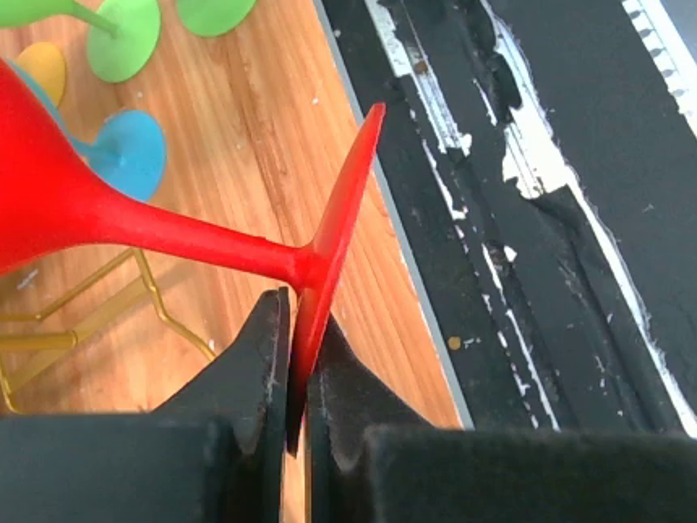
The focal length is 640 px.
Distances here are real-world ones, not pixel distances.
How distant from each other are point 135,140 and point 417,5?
0.215 meters

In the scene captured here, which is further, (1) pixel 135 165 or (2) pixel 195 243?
(1) pixel 135 165

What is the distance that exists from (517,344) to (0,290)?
40.3 centimetres

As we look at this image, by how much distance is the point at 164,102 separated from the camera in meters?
0.430

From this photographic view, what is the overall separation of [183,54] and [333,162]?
147 millimetres

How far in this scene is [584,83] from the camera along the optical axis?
311 mm

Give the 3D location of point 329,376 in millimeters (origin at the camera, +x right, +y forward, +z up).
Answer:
(-3, 96, -17)

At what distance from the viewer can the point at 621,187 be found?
301 millimetres

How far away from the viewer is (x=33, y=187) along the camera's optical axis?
4.83 inches

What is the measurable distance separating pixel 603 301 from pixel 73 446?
300 mm

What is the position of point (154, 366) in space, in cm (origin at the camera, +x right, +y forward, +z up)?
(-12.9, 41.5, -7.0)

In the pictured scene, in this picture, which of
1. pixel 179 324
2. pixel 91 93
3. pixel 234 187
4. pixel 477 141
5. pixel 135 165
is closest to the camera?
pixel 477 141

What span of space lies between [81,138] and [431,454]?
48.8 cm

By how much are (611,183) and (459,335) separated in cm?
10.5

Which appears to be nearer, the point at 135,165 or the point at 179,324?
the point at 179,324

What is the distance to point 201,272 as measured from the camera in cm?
40.4

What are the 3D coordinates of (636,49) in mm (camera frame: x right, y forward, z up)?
(135, 302, 100)

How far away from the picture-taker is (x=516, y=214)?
323 mm

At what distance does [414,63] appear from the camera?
1.160 ft

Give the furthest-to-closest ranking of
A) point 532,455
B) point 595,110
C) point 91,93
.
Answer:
point 91,93
point 595,110
point 532,455

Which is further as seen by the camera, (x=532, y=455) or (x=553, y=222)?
(x=553, y=222)

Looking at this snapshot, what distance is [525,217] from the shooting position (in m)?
0.320

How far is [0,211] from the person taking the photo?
0.119 m
